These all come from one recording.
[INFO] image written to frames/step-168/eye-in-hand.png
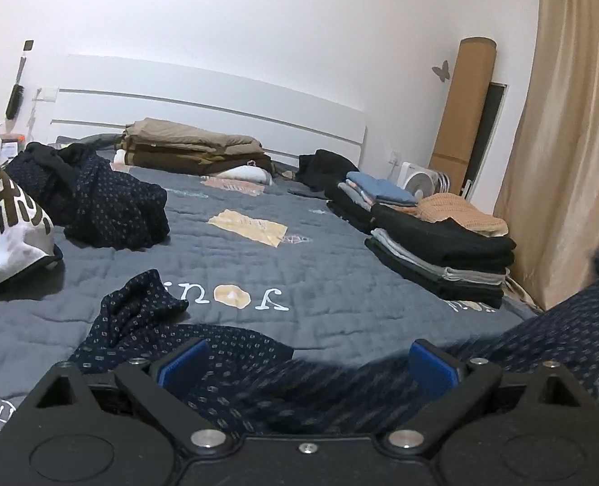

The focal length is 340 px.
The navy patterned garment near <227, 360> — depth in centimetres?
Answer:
33 cm
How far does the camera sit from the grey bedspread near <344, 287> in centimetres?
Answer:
64 cm
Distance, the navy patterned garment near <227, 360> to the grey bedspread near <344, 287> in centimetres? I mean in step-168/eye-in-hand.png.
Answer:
35 cm
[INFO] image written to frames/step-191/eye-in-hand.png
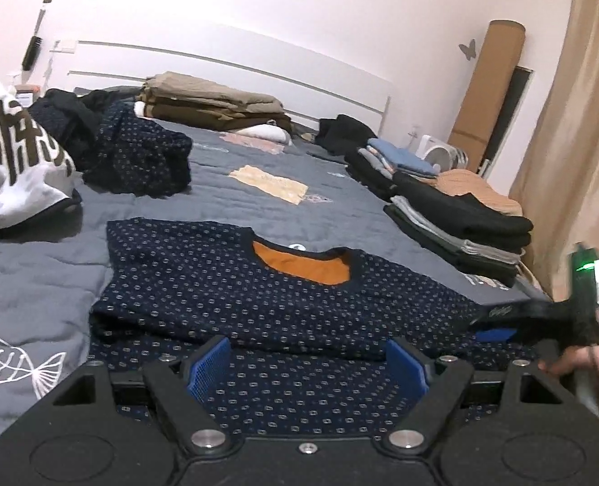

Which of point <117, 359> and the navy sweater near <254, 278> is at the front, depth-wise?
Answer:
point <117, 359>
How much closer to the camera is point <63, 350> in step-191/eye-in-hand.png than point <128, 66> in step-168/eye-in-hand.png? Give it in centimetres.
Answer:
116 cm
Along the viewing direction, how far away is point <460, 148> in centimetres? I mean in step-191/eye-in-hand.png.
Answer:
188 cm
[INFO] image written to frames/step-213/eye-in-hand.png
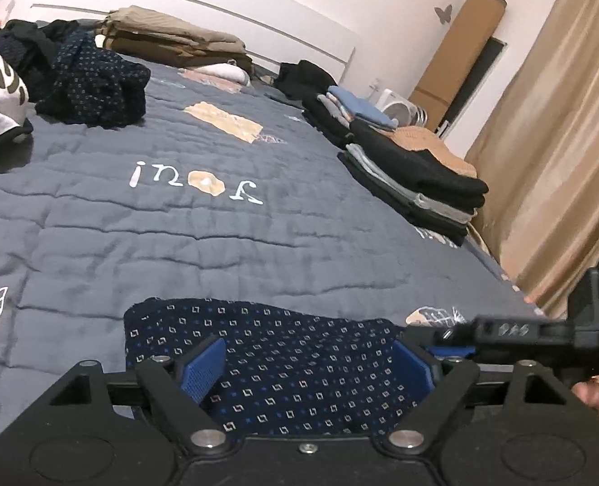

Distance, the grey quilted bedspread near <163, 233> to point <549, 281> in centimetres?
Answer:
147 cm
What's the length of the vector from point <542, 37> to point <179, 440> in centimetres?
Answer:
214 cm
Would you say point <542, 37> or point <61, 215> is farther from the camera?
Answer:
point <542, 37>
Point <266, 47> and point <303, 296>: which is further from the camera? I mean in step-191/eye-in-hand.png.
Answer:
point <266, 47>
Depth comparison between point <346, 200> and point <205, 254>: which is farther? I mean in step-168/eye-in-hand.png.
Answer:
point <346, 200>
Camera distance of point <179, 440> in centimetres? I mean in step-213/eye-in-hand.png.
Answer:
6 cm
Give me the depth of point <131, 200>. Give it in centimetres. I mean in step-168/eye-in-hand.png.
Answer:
55 cm
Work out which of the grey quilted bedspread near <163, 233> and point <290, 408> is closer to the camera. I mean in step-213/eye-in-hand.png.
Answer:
point <290, 408>
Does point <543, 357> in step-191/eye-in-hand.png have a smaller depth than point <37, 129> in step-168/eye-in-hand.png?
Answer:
yep
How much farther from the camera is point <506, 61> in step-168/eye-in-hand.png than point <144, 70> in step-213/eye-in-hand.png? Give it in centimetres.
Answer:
108 cm
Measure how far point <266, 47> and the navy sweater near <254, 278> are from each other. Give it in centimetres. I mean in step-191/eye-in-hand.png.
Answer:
152 cm
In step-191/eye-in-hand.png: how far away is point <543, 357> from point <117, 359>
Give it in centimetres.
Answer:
39 cm
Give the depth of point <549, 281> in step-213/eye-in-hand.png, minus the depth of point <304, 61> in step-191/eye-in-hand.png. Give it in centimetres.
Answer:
-44 cm
